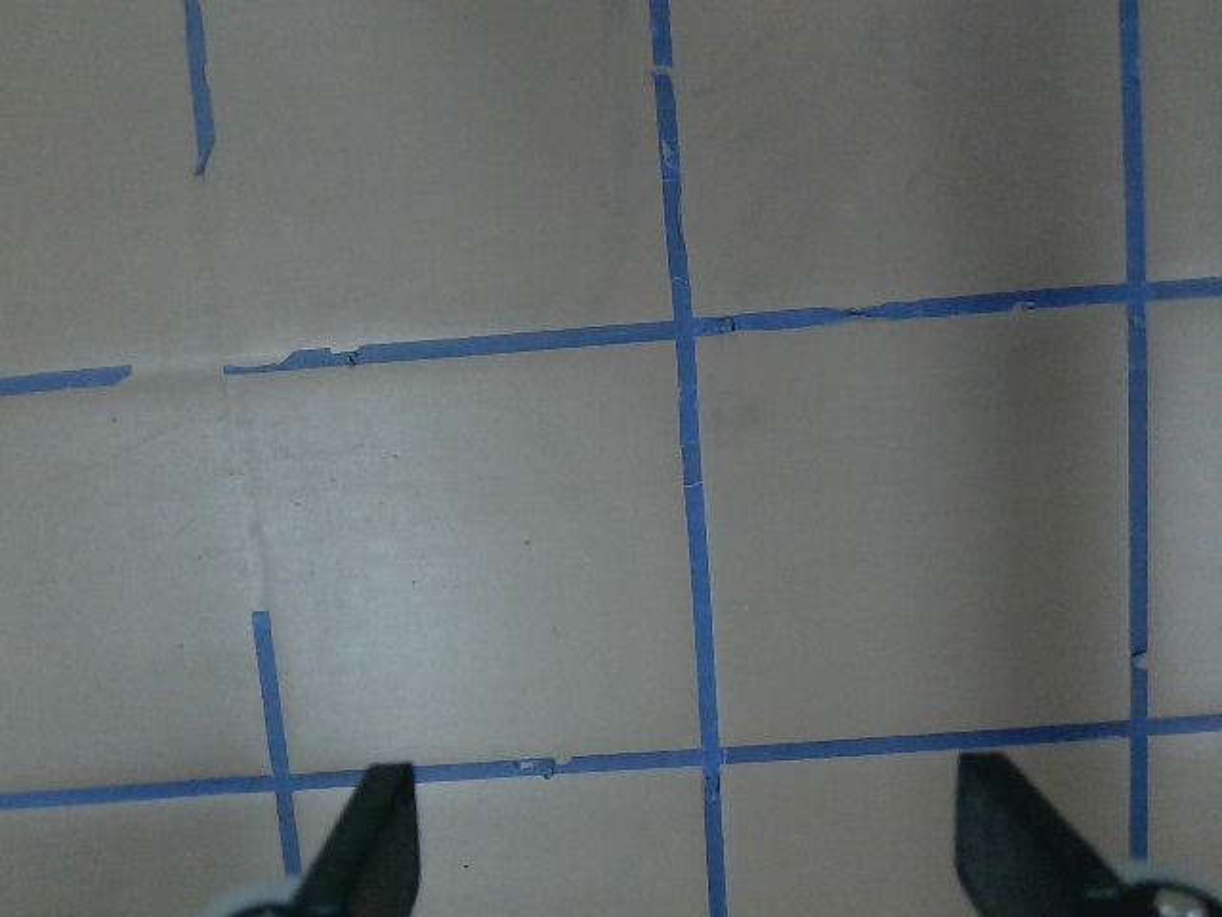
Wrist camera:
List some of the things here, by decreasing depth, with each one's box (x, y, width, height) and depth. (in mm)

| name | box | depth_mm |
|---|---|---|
| blue tape strip | [0, 776, 273, 34] | 511 |
| blue tape strip | [252, 611, 50, 264] | 510 |
| blue tape strip | [292, 749, 411, 42] | 506 |
| blue tape strip | [1148, 714, 74, 22] | 492 |
| blue tape strip | [0, 365, 132, 32] | 485 |
| blue tape strip | [1119, 0, 30, 858] | 464 |
| blue tape strip | [183, 0, 33, 176] | 463 |
| blue tape strip | [649, 0, 78, 917] | 461 |

